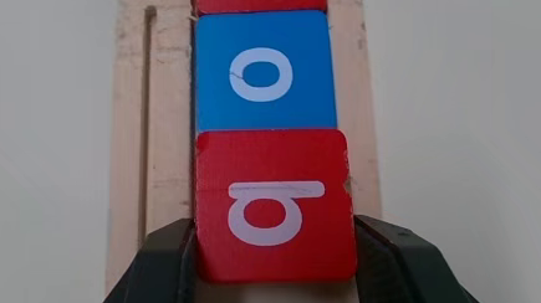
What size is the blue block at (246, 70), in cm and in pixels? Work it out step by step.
Actual size: about 3.0 cm
Edges: (195, 72), (330, 69)
Size in pixels = sqrt((330 - 195)^2 + (72 - 69)^2) = 135 px
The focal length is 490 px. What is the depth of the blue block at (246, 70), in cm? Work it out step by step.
Depth = focal length * actual size / size in pixels = 490 * 3.0 / 135 = 10.9 cm
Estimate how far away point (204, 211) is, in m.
0.10
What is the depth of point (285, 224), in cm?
9.4
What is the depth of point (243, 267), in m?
0.09
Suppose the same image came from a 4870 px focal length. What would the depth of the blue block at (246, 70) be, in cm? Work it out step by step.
Depth = focal length * actual size / size in pixels = 4870 * 3.0 / 135 = 108.2 cm
